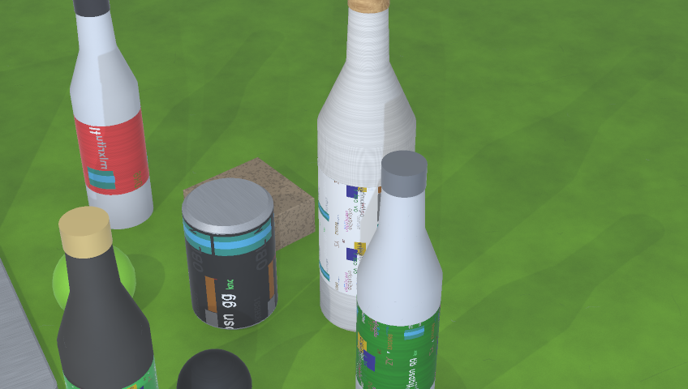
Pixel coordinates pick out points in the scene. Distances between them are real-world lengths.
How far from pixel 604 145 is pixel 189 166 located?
1.424 ft

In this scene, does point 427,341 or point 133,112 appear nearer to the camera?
point 427,341

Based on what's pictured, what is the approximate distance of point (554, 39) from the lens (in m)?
1.33

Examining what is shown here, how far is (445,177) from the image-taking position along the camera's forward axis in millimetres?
1094

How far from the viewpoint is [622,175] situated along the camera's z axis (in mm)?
1096

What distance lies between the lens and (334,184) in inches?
32.68

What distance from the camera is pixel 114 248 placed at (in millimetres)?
909

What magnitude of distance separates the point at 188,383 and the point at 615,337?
0.36m

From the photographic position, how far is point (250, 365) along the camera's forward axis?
0.88 m

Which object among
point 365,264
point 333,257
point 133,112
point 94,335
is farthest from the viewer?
point 133,112

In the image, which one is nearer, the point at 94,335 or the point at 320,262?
the point at 94,335

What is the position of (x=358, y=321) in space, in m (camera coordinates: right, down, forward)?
(0.010, 0.091, 0.774)

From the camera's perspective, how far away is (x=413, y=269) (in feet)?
2.39

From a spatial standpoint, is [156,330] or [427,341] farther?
[156,330]

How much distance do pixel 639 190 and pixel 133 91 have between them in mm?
502

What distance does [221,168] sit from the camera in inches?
43.49

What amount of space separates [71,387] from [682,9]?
99.8cm

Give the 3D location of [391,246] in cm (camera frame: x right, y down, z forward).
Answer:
(3.2, 3.5, 72.5)

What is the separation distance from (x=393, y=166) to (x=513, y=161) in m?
0.44

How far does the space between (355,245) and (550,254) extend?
228mm

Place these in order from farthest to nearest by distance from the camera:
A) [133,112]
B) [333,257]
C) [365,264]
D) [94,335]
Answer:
1. [133,112]
2. [333,257]
3. [365,264]
4. [94,335]

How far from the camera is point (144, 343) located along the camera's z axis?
0.70 m

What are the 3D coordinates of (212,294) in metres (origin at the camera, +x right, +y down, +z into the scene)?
(-0.107, 0.082, 0.886)
